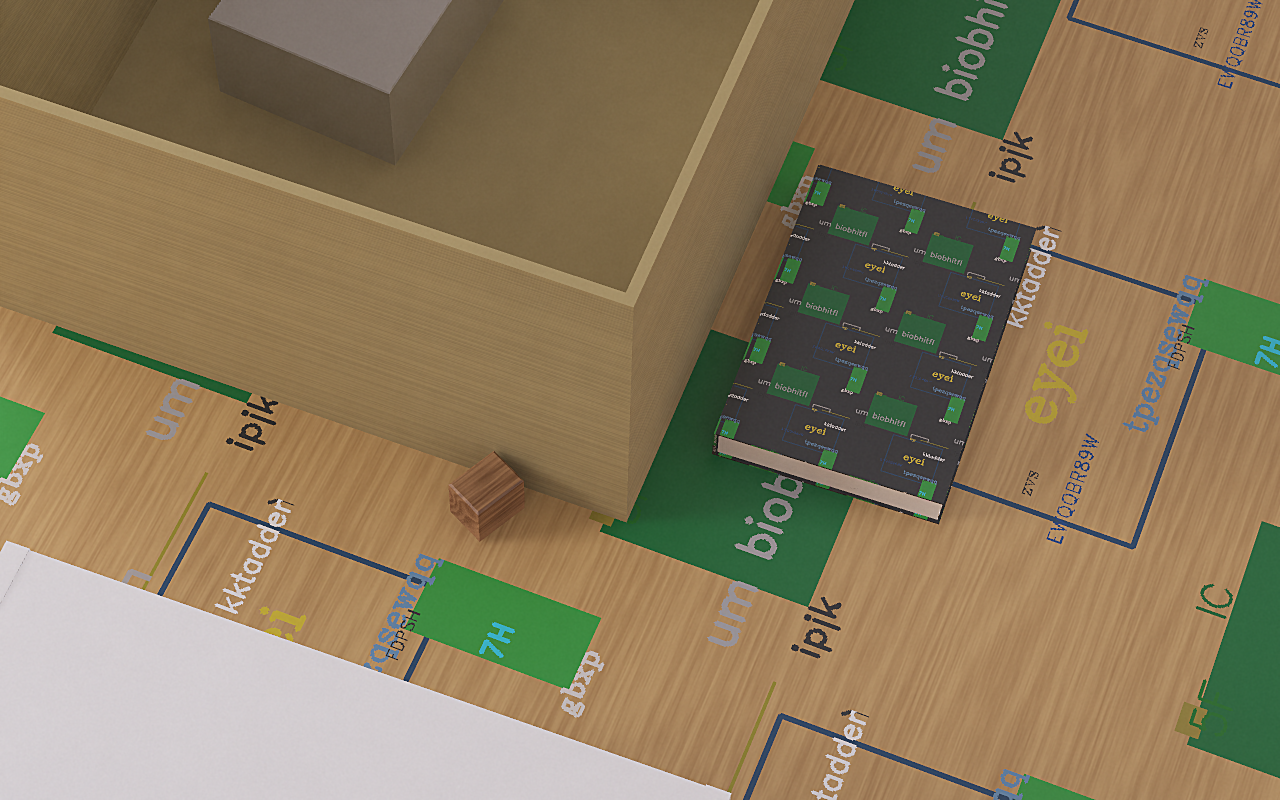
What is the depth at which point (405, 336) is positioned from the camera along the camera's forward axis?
5.190ft

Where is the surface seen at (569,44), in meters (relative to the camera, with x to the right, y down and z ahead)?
(-0.043, -0.215, 1.827)

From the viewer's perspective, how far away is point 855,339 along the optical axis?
169.9 cm

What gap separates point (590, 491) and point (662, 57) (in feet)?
1.025

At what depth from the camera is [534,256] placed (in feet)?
5.735

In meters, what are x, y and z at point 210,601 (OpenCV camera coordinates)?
(-0.232, 0.109, 1.634)

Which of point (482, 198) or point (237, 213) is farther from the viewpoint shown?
point (482, 198)

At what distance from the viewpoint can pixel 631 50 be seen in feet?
5.988

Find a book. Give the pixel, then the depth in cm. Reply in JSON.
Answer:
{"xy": [875, 343], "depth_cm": 169.8}

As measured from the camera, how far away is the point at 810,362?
169.1 cm

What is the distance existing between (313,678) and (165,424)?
15.66 inches

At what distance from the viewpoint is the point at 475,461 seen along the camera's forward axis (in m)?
1.670

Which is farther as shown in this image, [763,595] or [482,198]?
[482,198]

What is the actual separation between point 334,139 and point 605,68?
169 mm

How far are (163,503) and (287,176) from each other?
0.736 feet

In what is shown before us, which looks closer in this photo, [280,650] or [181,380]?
[280,650]

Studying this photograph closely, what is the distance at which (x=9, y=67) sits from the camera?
1658 millimetres

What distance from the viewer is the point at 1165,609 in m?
1.643
